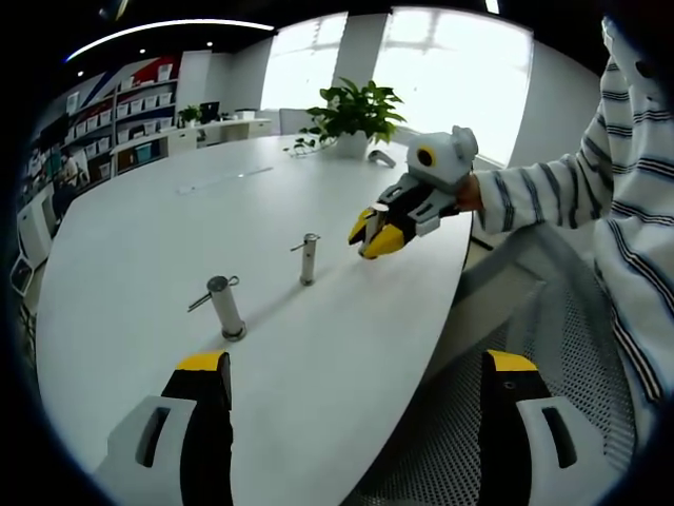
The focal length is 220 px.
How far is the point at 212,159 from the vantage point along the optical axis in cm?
63.7

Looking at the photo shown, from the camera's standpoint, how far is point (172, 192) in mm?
398

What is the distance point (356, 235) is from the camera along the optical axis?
0.27m

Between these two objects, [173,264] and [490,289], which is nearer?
[173,264]

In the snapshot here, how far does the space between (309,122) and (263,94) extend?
2993 millimetres

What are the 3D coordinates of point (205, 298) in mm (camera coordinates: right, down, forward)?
(-112, 32, 142)

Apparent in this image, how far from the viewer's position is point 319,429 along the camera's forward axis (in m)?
0.13

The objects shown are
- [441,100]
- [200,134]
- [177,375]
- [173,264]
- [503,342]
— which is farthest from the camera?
[200,134]

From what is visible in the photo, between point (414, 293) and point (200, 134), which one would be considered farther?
point (200, 134)

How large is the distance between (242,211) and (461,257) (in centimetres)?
41.5

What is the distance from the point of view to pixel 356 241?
27.1 cm

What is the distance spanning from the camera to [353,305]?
0.25 m

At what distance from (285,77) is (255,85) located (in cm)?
97.7

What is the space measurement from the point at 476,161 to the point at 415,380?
2.38 metres

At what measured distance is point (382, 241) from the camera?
0.25 m

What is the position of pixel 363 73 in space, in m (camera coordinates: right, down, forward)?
(0.155, -2.311, 2.085)

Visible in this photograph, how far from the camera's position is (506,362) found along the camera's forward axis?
0.264 ft

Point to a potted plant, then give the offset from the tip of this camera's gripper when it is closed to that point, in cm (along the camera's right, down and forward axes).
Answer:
(357, 111), offset (2.1, -65.0, 64.6)
